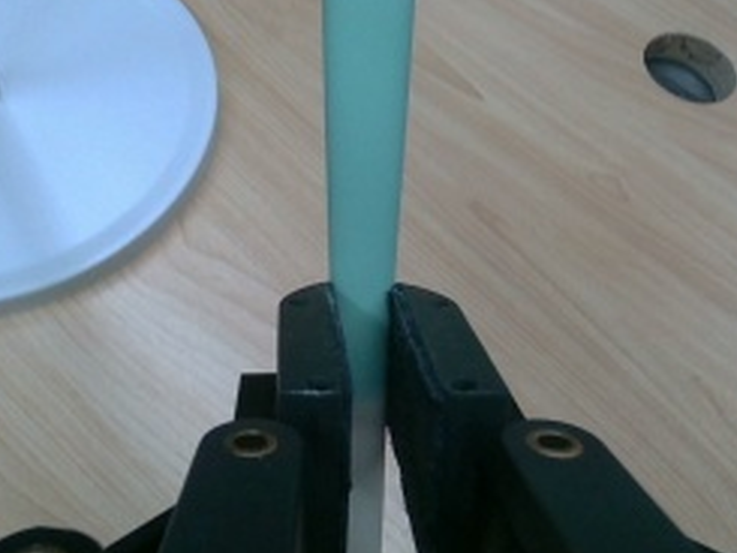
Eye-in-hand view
Find the depth of pixel (175, 458).
22.4 cm
By what amount is pixel (717, 70) deeper than the single mint-green utensil at pixel (362, 118)?
27.6 cm
The single mint-green utensil at pixel (362, 118) from pixel (175, 458), distance?
17.6 cm
What is the depth value of pixel (440, 488)?
7.9 cm
